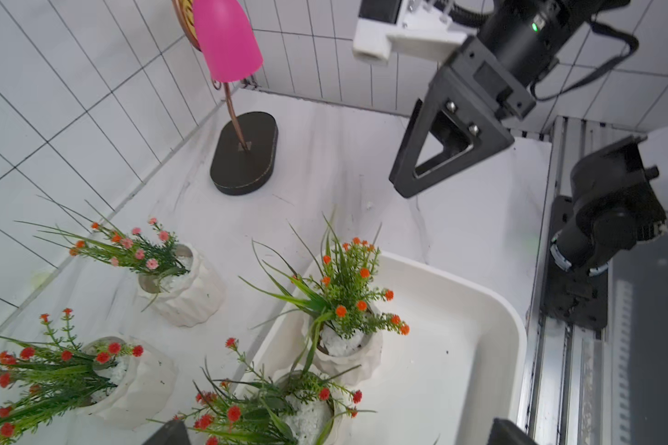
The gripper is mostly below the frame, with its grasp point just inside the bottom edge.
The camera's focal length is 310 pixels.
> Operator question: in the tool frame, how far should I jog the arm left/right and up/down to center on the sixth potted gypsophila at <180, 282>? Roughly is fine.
left 19 centimetres, down 11 centimetres
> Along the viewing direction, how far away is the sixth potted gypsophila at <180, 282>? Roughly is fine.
38 centimetres
